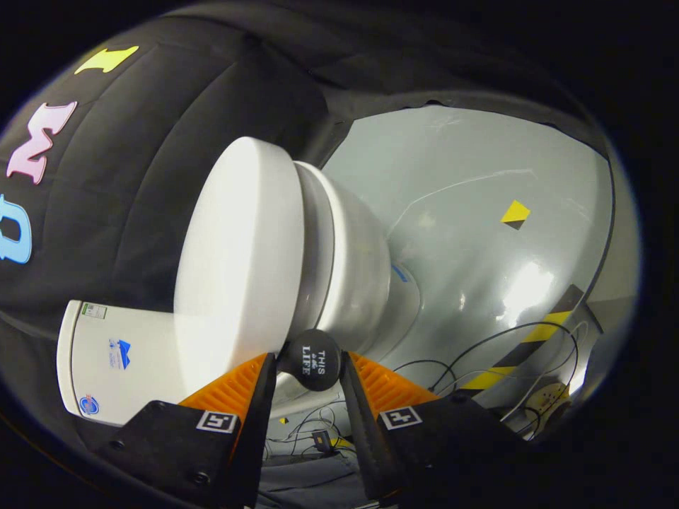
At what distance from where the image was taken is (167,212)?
0.583 metres

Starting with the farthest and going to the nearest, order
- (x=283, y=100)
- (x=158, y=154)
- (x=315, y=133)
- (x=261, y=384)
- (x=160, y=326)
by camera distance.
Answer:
1. (x=315, y=133)
2. (x=283, y=100)
3. (x=158, y=154)
4. (x=160, y=326)
5. (x=261, y=384)

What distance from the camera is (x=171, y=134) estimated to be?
0.451m

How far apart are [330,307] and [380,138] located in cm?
69.0

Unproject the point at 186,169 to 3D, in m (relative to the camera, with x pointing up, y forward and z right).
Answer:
(0.306, 0.546, -0.449)

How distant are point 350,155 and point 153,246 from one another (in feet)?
2.503

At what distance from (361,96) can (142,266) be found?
1.081 m

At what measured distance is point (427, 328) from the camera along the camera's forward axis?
42.5cm

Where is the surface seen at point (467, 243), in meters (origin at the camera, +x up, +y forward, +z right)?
(0.028, 0.421, 0.260)

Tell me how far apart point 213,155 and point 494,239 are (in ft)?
2.531

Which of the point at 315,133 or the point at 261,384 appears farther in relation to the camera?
the point at 315,133

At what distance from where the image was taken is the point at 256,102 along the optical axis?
539 mm

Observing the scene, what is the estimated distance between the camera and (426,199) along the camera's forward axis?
50.4 centimetres

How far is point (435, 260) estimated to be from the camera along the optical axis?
18.09 inches

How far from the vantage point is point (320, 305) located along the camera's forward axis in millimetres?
147

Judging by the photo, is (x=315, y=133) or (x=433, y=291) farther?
(x=315, y=133)

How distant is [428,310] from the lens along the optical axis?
0.438 meters

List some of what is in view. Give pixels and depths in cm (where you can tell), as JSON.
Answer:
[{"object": "glossy grey floor", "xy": [485, 211], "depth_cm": 40.5}, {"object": "white ceramic bowl", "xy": [353, 266]}, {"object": "round black knob", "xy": [313, 359], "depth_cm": 12.2}, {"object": "white tank", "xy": [112, 360]}, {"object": "white oval toilet lid", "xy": [240, 257]}]
